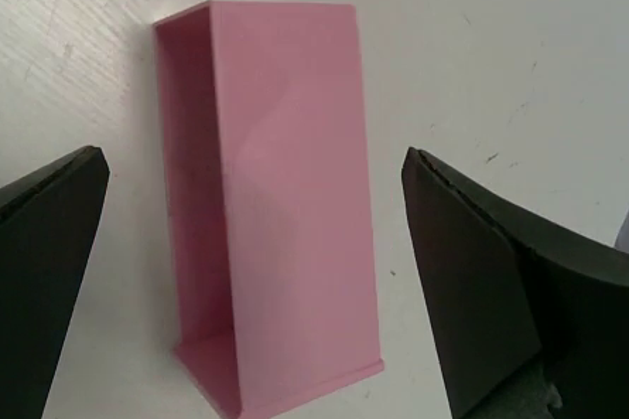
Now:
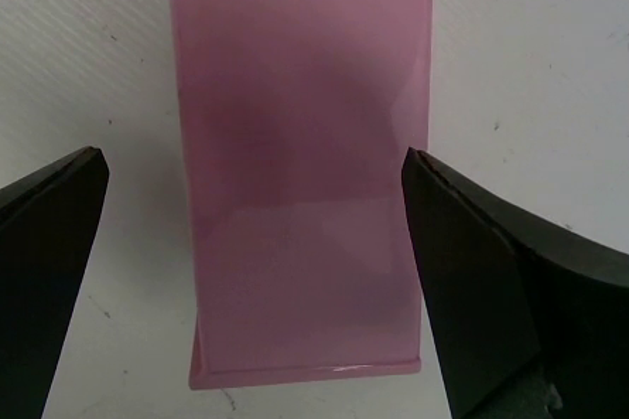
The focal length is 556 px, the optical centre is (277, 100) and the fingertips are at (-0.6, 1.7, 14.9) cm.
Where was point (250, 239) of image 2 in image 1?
[270, 284]
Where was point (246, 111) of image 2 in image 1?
[267, 182]
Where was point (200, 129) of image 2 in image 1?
[237, 200]
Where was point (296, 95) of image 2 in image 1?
[295, 167]
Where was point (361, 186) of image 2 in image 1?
[338, 227]
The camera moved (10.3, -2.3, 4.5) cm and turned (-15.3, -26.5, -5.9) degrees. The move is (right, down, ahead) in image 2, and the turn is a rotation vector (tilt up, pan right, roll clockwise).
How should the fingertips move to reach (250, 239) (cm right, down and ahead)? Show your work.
Same point in image 1: (270, 284)
Lens distortion: small
Corrected for the turn = (270, 284) rotated by (15.3, 26.5, 5.9) degrees = (526, 149)
Shift in x = 526 - 250 = 276 px
Pixels from centre = 526 - 277 = 249 px
Depth = (focal length * move right - pixels from centre * move ahead) / shift = (556 * 10.3 - 249 * 4.5) / 276 = (5726.8 - 1120.5) / 276 = 4606.3 / 276 = 16.7 cm
Right of the camera = (x - centre x) * depth / focal length = (250 - 277) * 16.7 / 556 = -0.8 cm
Down from the camera = (y - centre y) * depth / focal length = (239 - 100) * 16.7 / 556 = 4.2 cm
From the fingertips = (right, down, depth) - fingertips = (-0.8, 4.2, 16.7) - (-0.6, 1.7, 14.9) = (-0.2, 2.5, 1.8) cm
Between the fingers? no
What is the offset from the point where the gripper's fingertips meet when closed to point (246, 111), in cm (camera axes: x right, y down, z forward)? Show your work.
Same point in image 1: (267, 182)
Lens distortion: small
Corrected for the turn = (267, 182) rotated by (15.3, 26.5, 5.9) degrees = (541, 44)
Shift in x = 541 - 246 = 295 px
Pixels from centre = 541 - 277 = 264 px
Depth = (focal length * move right - pixels from centre * move ahead) / shift = (556 * 10.3 - 264 * 4.5) / 295 = (5726.8 - 1188) / 295 = 4538.8 / 295 = 15.4 cm
Right of the camera = (x - centre x) * depth / focal length = (246 - 277) * 15.4 / 556 = -0.9 cm
Down from the camera = (y - centre y) * depth / focal length = (111 - 100) * 15.4 / 556 = 0.3 cm
From the fingertips = (right, down, depth) - fingertips = (-0.9, 0.3, 15.4) - (-0.6, 1.7, 14.9) = (-0.3, -1.4, 0.5) cm
Between the fingers? maybe
